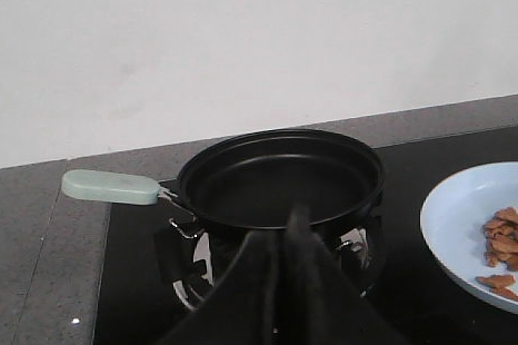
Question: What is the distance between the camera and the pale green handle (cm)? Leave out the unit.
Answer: 37.0

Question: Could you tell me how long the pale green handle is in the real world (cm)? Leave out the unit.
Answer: 6.3

